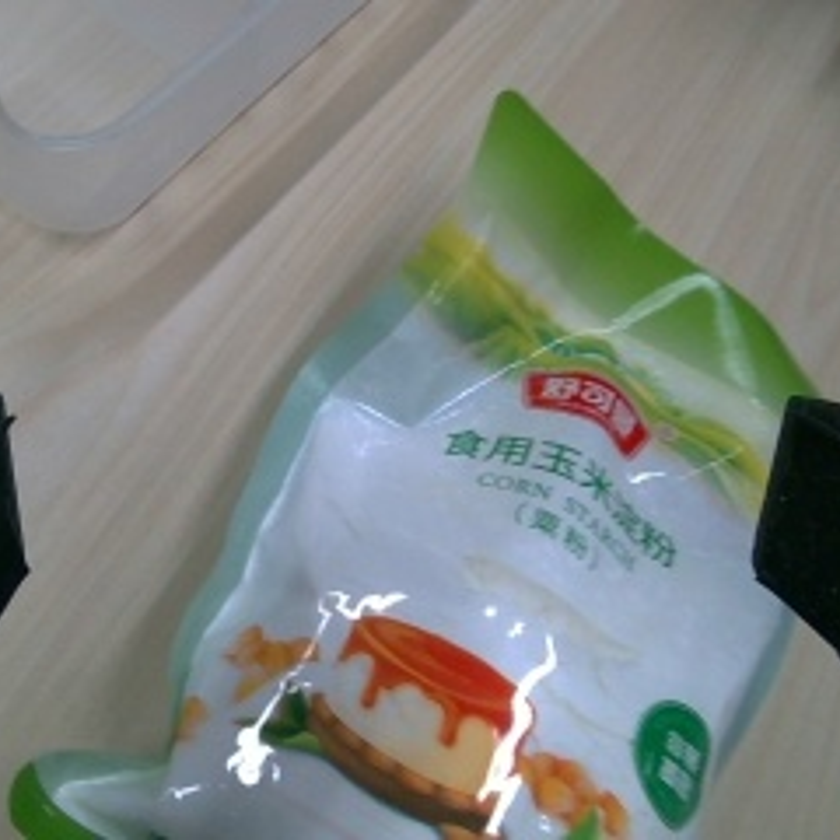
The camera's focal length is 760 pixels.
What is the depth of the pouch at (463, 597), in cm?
17.3
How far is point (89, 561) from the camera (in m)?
0.196
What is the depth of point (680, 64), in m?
0.314
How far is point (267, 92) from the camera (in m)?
0.269
